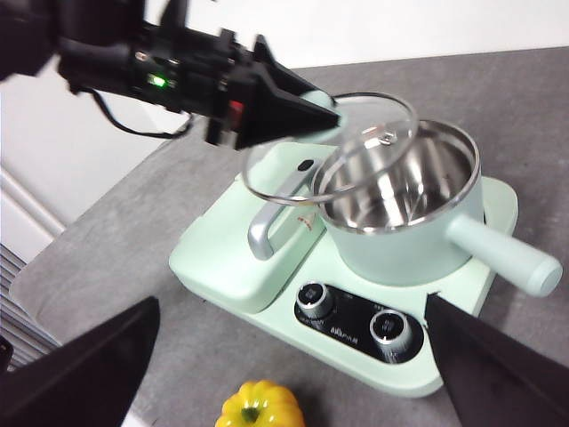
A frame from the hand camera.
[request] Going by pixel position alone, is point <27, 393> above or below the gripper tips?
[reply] Below.
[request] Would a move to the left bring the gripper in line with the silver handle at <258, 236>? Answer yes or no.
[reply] Yes.
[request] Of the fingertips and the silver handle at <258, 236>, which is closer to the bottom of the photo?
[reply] The fingertips.
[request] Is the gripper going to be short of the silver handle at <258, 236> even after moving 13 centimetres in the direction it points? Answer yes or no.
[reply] Yes.
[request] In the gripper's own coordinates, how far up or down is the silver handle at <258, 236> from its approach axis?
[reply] Down by 10.5 centimetres.
